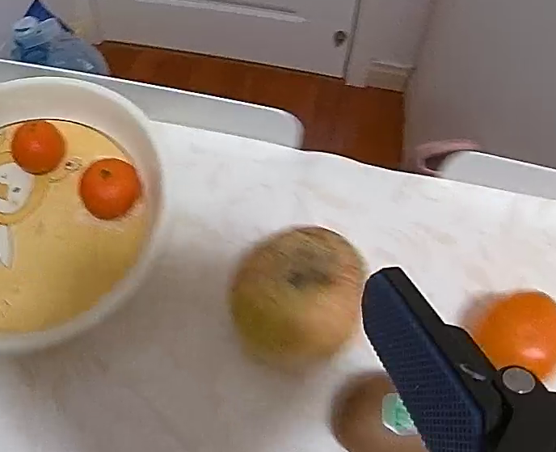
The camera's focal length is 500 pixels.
<question>Okay, the point at column 462, row 64 versus the point at column 169, row 43: which one's closer to the camera?</question>
<answer>The point at column 462, row 64.</answer>
<question>Say which is more distant from the camera: the point at column 177, row 316 or the point at column 137, row 442.</question>
<answer>The point at column 177, row 316.</answer>
<question>Looking at this photo, is the point at column 20, row 91 farther from the camera than the point at column 164, row 48? Write 1 for yes and 0 for no.</question>
<answer>0</answer>
<question>What is the distance between the camera and the point at column 380, row 67? Roughly is fine. Spell it out.</question>
<answer>One thousand three hundred thirty-two millimetres.</answer>
